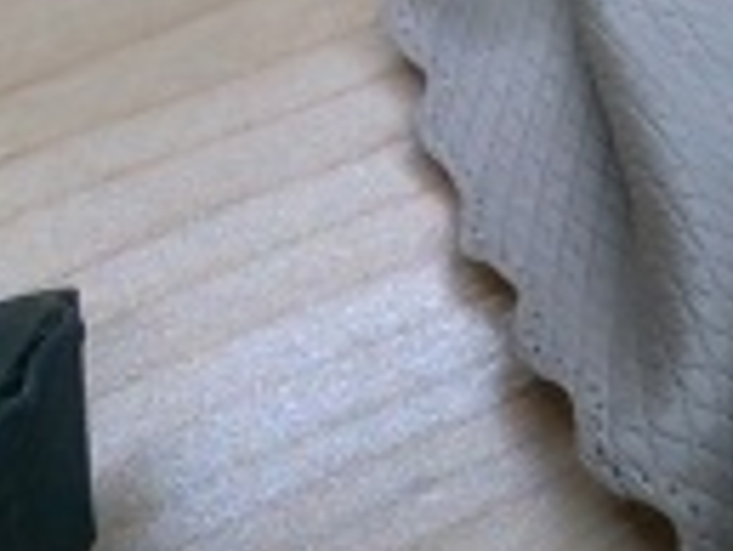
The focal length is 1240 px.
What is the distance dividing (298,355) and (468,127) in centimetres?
2.7

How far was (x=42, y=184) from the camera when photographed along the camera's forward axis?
12.5cm

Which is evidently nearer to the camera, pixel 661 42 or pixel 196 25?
pixel 661 42

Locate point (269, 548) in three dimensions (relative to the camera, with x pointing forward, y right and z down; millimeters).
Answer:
(105, -8, 24)

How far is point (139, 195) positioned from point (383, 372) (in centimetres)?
3.1

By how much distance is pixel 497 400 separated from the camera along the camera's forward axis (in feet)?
0.368

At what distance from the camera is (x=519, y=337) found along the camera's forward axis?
10.8cm

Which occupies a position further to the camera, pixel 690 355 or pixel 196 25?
pixel 196 25

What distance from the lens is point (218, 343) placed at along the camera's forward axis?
0.116m

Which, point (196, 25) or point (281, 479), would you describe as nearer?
point (281, 479)

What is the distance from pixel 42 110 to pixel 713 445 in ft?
0.251

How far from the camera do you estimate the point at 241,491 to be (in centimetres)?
10.8

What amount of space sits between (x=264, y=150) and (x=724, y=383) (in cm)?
5.4

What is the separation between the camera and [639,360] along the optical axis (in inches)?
3.90

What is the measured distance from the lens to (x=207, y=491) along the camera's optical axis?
108 mm

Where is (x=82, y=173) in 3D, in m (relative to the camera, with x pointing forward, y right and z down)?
(0.126, -0.029, -0.010)

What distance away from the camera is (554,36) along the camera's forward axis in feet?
0.398

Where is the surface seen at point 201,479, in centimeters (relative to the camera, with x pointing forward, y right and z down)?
(10.9, -1.5, 1.8)

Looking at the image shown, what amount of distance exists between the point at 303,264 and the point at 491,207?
20 mm

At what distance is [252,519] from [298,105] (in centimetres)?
4.6

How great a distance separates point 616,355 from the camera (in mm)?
100
